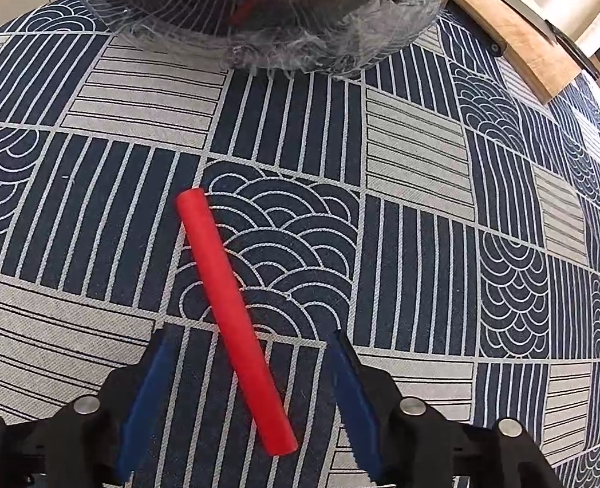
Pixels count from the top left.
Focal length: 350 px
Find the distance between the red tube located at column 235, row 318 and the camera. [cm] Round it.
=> 12 centimetres
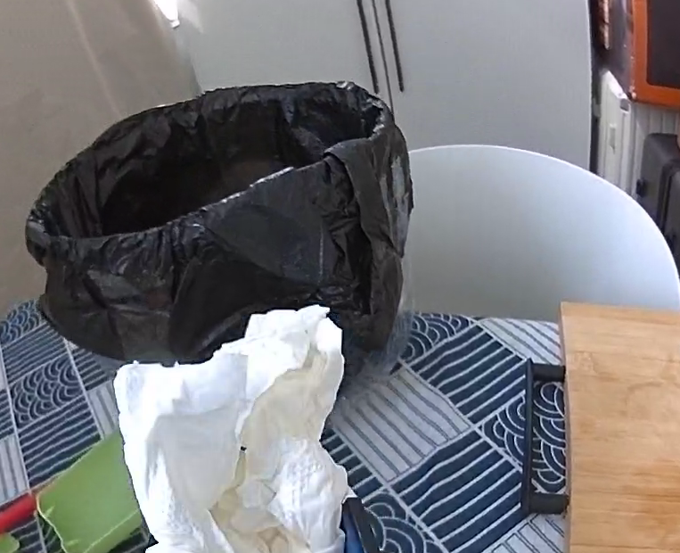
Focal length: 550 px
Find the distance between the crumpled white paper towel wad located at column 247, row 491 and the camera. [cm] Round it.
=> 9 centimetres
